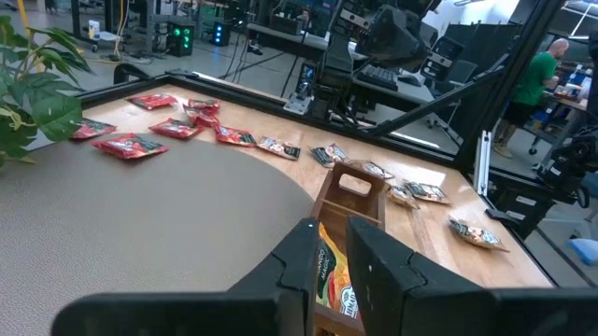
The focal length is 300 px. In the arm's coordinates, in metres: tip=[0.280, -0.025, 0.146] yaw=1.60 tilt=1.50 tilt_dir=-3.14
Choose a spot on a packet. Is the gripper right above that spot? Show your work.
Packet: pixel (125, 146)
Going straight down, the gripper lands: below the picture
Offset right in the picture ≈ -0.216 m
Offset up in the picture ≈ 0.287 m
Picture right, in the arm's axes = (cos(yaw), sin(yaw)) = (cos(1.60), sin(1.60)) = (-0.029, 1.000)
Picture up, in the arm's axes = (-sin(yaw), cos(yaw)) = (-1.000, -0.029)
Move = offset right × picture right + offset up × picture up = -0.216 × (-0.029, 1.000) + 0.287 × (-1.000, -0.029) = (-0.281, -0.224) m
New position = tip + move = (0.280, -0.025) + (-0.281, -0.224) = (-0.001, -0.249) m
Distance to move = √((-0.281)² + (-0.224)²) = 0.359 m
Lined up (within 0.02 m)? 0.359 ≥ 0.02, so no
